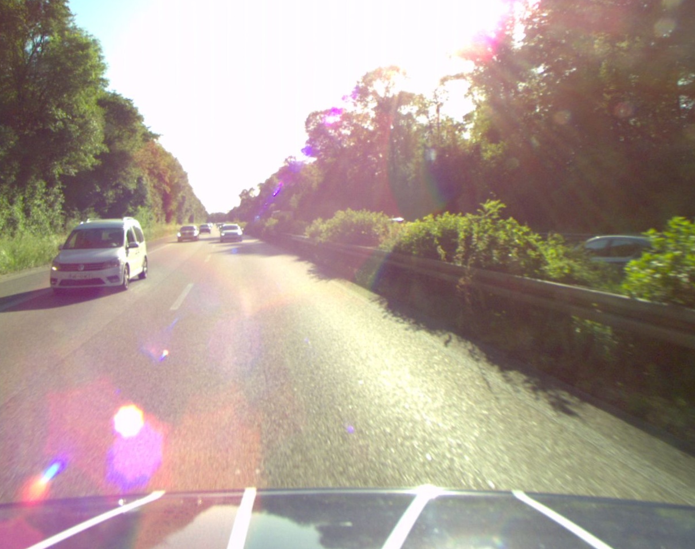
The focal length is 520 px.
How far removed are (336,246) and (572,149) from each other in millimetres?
24416

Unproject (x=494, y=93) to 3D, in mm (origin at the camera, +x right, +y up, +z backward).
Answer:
(15366, 19979, -59493)

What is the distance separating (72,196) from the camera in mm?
35227

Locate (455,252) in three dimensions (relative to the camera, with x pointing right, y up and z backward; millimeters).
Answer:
(1797, 418, -9838)

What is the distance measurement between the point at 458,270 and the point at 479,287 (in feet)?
6.24

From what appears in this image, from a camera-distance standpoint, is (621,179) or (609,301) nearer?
(609,301)

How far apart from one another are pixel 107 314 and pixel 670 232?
2652 cm

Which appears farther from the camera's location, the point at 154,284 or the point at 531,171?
the point at 531,171

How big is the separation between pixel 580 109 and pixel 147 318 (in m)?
34.6

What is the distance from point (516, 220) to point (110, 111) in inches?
1344

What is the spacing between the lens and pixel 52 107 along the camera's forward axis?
26.8 metres

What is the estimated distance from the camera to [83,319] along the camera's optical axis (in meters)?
8.96

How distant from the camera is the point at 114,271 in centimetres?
1159

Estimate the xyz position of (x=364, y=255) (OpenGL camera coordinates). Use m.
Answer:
(0.30, 0.54, -14.03)

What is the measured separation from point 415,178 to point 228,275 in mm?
37352

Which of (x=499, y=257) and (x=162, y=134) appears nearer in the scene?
(x=499, y=257)

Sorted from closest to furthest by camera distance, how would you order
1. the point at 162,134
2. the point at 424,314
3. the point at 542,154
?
1. the point at 424,314
2. the point at 542,154
3. the point at 162,134

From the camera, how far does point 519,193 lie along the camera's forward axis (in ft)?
131

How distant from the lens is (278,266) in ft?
61.0

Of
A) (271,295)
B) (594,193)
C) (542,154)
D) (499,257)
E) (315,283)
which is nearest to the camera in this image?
(499,257)

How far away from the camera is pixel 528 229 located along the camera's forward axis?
3915cm

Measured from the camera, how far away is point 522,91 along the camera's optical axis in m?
53.3

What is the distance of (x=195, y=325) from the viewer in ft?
27.6
